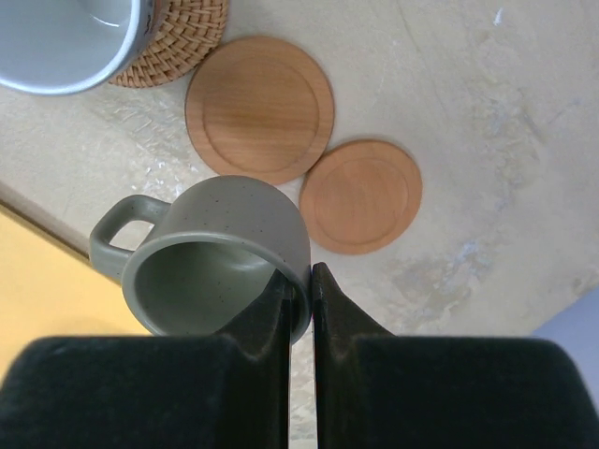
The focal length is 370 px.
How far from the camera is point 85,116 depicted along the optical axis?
0.211m

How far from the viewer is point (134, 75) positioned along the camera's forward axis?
199 mm

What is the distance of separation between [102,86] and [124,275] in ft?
0.450

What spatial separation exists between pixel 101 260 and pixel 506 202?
0.285 meters

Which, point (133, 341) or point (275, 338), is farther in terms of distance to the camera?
point (275, 338)

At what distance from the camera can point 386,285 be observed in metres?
0.315

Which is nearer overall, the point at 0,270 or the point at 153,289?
the point at 153,289

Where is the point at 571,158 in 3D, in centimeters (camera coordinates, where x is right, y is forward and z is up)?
(20.4, 27.9, 5.4)

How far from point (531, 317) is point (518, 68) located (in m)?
0.252

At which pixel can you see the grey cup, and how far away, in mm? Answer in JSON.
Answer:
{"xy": [215, 262], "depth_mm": 167}

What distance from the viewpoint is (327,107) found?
0.223 metres

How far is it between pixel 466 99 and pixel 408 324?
0.203m

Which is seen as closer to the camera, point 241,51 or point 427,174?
point 241,51

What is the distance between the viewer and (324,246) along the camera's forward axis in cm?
27.7

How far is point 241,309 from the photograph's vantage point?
0.160 m

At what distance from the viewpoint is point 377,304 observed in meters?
0.325

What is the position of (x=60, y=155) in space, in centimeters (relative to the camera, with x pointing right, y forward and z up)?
(-14.8, 22.0, 4.5)

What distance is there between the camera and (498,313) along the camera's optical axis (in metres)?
0.358
